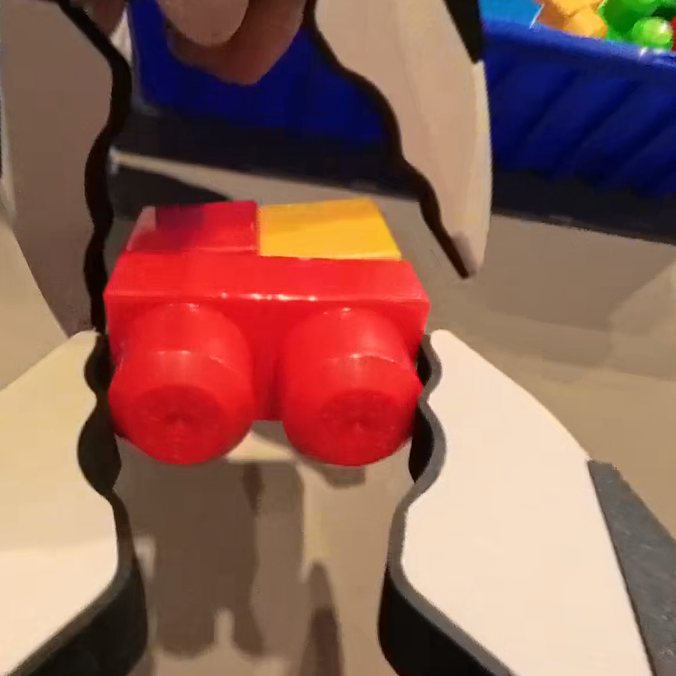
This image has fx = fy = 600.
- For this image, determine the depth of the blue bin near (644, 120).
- 0.349 m
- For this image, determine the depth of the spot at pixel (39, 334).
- 0.291 m
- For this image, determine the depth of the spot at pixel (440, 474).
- 0.089 m
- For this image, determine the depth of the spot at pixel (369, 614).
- 0.276 m
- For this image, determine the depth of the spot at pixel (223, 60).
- 0.183 m
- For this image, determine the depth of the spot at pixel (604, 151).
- 0.374 m
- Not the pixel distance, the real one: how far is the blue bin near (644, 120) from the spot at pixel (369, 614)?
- 0.292 m
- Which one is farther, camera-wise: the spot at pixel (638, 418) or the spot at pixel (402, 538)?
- the spot at pixel (638, 418)
